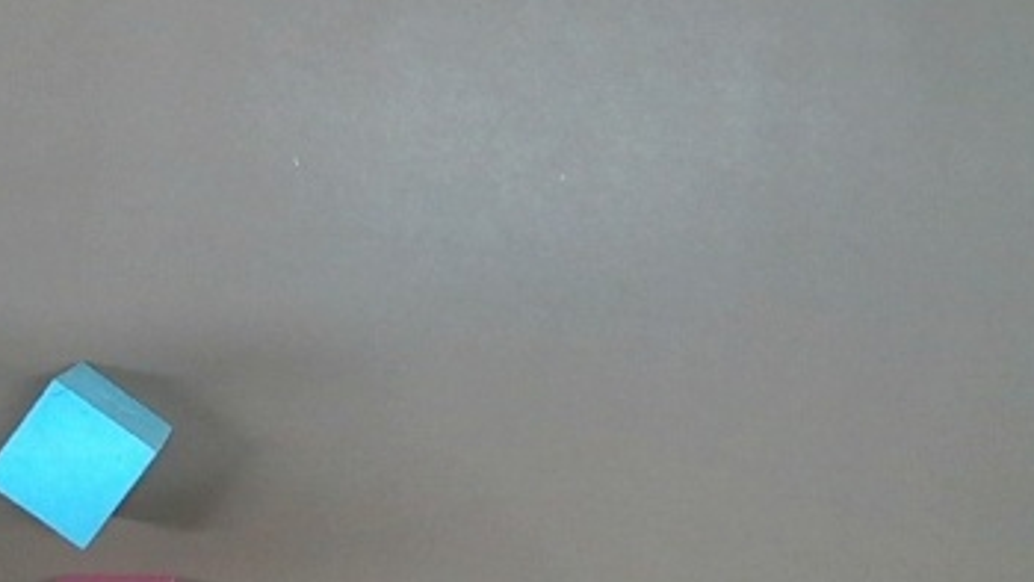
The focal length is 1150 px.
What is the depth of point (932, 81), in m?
0.599
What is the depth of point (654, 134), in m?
0.595
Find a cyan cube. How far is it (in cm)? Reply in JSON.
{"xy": [87, 438], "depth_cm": 53.0}
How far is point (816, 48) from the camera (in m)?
0.595
